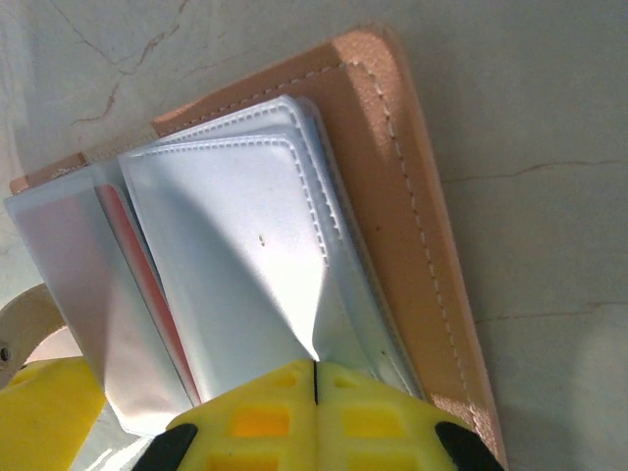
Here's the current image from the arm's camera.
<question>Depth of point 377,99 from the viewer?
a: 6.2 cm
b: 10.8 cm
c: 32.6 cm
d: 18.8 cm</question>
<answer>a</answer>
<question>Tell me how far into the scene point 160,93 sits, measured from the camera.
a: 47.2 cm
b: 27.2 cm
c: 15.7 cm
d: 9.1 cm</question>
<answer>d</answer>
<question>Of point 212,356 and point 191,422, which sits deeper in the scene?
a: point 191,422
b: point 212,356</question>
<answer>b</answer>
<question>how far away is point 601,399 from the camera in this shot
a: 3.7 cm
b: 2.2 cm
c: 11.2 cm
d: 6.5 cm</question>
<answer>d</answer>
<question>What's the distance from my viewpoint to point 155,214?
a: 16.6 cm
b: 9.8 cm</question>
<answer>b</answer>
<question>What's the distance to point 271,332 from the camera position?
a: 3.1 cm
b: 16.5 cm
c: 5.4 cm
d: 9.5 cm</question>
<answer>d</answer>
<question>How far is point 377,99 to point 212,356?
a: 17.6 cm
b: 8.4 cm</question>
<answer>b</answer>
